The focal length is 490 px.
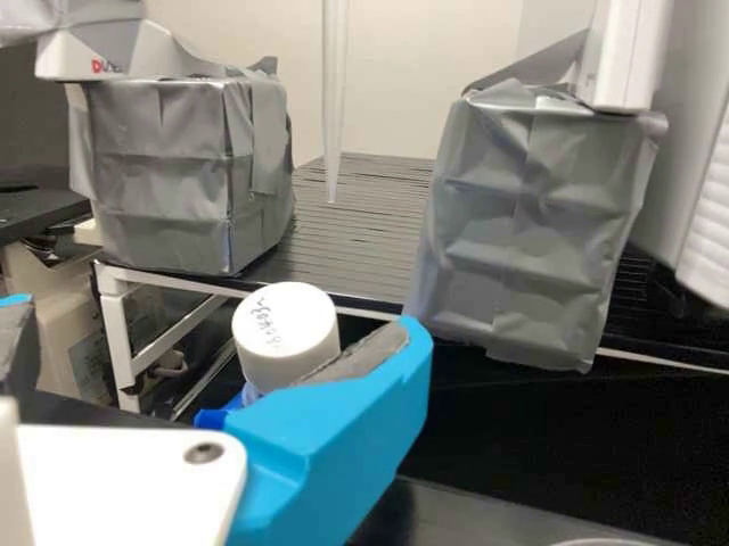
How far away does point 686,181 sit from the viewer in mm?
225

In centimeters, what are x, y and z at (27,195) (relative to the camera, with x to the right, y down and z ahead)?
(-25.1, -5.9, 37.6)

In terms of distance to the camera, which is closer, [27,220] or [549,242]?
[549,242]

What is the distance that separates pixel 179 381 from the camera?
0.447 meters

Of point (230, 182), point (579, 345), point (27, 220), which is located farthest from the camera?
point (27, 220)

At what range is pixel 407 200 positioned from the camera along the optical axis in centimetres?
51.0

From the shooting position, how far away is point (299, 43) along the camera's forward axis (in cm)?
70.6

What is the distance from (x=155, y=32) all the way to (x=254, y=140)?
91mm

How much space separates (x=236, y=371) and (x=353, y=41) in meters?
0.484

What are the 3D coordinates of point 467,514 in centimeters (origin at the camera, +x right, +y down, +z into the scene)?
(3.2, 7.4, 15.4)

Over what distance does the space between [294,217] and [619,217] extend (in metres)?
0.284

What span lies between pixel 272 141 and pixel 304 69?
439 millimetres

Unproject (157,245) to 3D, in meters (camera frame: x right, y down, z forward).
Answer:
(-0.126, -0.018, 0.304)

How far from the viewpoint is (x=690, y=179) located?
221 millimetres

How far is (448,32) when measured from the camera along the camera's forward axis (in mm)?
662

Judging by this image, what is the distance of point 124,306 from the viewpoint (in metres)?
0.346

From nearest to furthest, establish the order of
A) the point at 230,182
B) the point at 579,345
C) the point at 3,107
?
1. the point at 579,345
2. the point at 230,182
3. the point at 3,107

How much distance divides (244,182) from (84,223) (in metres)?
0.132

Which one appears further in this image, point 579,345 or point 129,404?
point 129,404

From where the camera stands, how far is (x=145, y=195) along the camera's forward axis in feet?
0.964

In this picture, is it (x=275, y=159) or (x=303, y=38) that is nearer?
(x=275, y=159)

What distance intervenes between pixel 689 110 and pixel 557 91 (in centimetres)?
5.9

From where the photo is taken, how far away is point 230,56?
2.456 ft
